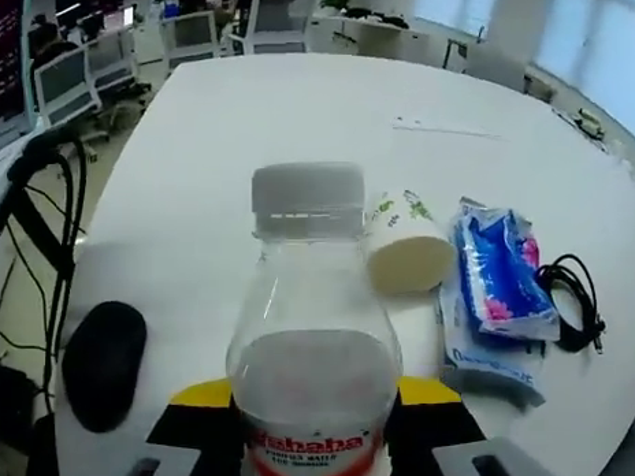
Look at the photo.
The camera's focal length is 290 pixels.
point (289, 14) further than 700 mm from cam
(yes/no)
Yes
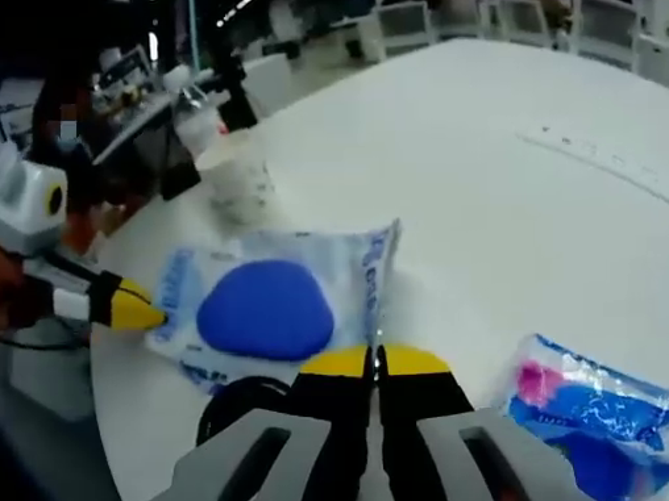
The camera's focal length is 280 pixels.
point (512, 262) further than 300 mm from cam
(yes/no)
No
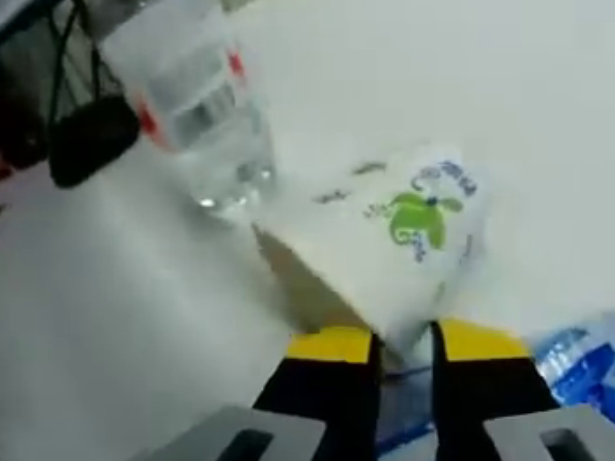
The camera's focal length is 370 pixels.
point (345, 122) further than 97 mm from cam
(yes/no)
Yes
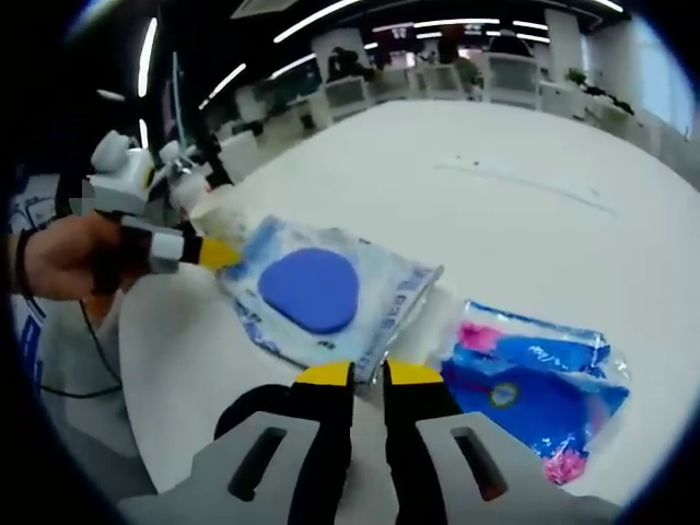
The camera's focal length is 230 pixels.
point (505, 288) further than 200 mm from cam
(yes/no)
No
